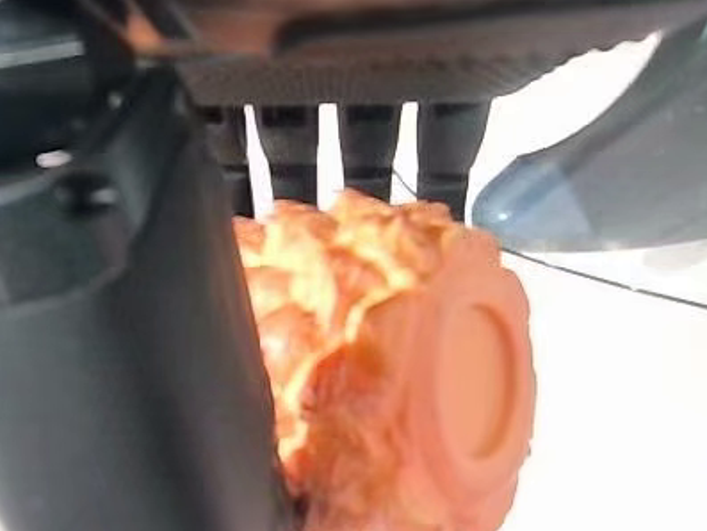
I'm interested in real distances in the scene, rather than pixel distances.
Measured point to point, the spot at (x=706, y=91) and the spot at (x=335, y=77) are 26.4 cm apart.
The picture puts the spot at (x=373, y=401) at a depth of 9.6 cm.
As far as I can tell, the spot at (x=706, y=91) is 26.1 cm from the camera.
